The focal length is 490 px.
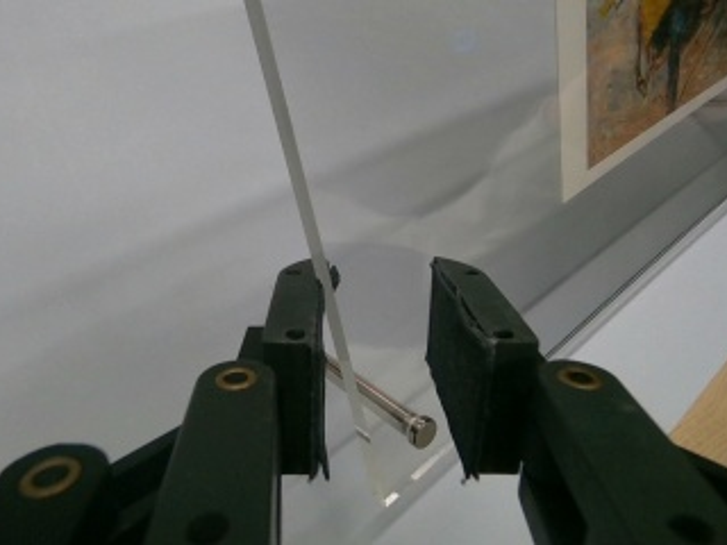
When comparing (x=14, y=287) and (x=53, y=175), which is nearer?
(x=14, y=287)

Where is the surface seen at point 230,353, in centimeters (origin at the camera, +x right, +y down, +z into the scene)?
(-4.3, 2.6, 15.6)

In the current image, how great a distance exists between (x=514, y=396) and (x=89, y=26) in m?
0.254

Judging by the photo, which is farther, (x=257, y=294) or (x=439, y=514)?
(x=257, y=294)

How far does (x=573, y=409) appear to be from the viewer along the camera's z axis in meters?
0.065

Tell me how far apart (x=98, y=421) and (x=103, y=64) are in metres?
0.163

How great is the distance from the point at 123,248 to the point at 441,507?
133 millimetres

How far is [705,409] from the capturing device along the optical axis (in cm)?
20.0

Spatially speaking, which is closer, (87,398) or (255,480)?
(255,480)

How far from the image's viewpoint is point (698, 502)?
5.1 centimetres

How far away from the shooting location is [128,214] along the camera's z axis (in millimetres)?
174

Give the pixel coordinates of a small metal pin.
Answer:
(380,403)

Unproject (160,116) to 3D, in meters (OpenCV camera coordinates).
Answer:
(-0.087, -0.067, 0.204)

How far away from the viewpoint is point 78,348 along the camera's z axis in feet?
0.473

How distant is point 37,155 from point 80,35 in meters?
0.079

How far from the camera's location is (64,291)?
0.153 m

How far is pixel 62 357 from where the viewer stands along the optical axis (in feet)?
0.464

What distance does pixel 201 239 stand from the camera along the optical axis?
177 millimetres
